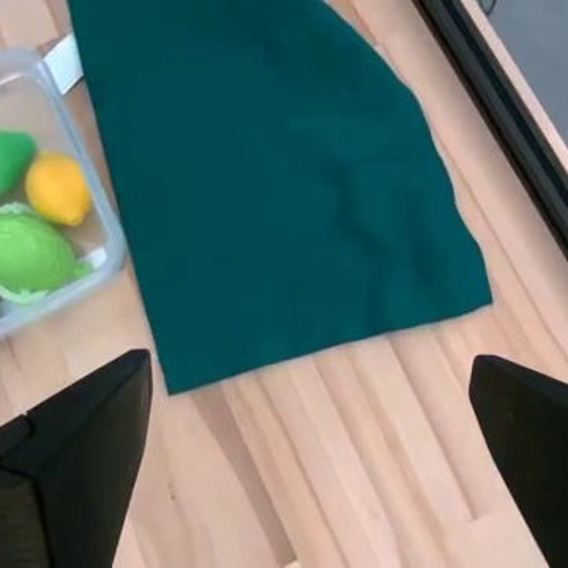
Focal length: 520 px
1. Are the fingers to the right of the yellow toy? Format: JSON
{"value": true}
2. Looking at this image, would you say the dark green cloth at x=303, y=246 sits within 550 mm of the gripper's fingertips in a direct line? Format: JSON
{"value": true}
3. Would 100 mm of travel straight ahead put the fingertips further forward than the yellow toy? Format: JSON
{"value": false}
